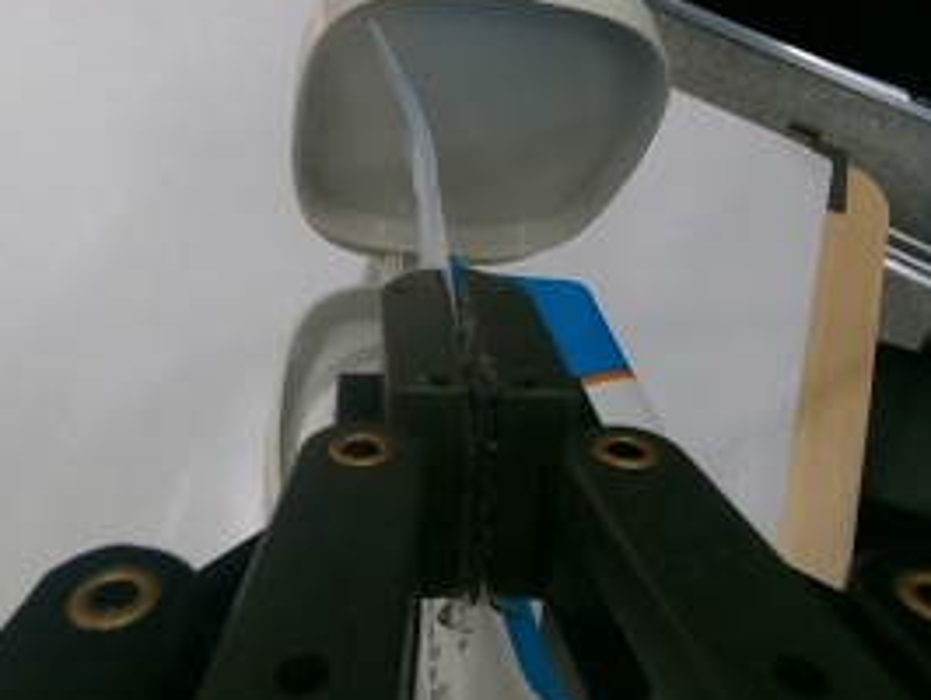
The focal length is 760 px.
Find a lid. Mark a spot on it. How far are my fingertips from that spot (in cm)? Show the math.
Where the fingertips would meet: pixel (466, 367), depth ≈ 11.2 cm
Lid: pixel (526, 43), depth ≈ 14.1 cm
Forward = object depth - fingertip depth = 14.1 - 11.2 = 2.9 cm
Right of the fingertips ≈ 1.4 cm
Down from the fingertips ≈ -6.0 cm
Distance = √(forward² + right² + down²) = √(2.9² + 1.4² + (-6.0)²) = 6.8 cm
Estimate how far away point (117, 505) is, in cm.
25.7
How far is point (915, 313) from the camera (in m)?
1.180
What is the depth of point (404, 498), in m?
0.071
